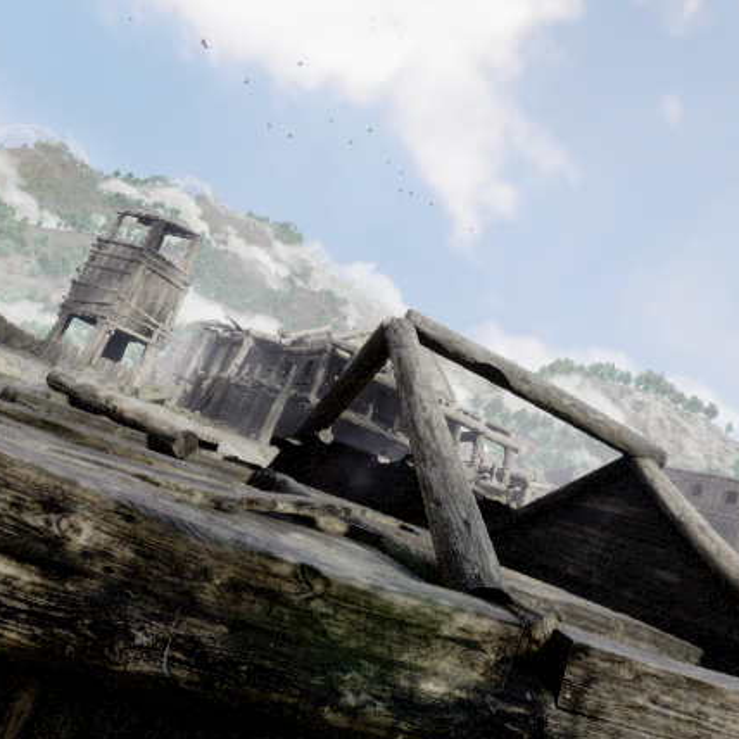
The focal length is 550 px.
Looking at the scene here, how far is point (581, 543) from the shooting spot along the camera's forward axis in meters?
9.59

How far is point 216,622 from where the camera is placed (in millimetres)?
2759

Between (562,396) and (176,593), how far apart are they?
750 centimetres

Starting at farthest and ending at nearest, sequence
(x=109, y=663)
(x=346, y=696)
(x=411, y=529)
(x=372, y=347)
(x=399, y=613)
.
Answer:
1. (x=411, y=529)
2. (x=372, y=347)
3. (x=399, y=613)
4. (x=346, y=696)
5. (x=109, y=663)

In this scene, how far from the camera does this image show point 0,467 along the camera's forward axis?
2.55m

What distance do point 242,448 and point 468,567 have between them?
1664 cm

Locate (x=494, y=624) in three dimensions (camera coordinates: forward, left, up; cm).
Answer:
(331, -75, -153)

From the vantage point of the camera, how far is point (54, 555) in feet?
8.43

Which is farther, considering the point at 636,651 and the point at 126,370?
the point at 126,370

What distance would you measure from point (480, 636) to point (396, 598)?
61 centimetres

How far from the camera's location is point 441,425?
5.69 m

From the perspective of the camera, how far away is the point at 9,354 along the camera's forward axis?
61.5 ft

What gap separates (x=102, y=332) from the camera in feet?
83.1

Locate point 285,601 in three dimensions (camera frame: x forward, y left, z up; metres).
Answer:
(2.89, 0.44, -1.22)

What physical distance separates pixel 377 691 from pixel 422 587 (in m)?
0.67

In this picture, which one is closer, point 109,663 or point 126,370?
point 109,663

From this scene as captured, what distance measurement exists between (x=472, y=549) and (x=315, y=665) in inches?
64.6

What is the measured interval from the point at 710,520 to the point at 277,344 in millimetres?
34434

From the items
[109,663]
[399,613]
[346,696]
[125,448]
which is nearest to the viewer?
[109,663]

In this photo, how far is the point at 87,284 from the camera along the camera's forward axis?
2667 cm

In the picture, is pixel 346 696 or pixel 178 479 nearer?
pixel 346 696

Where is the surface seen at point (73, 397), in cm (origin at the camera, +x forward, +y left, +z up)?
(1050, 565, -55)

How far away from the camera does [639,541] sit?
28.1 feet
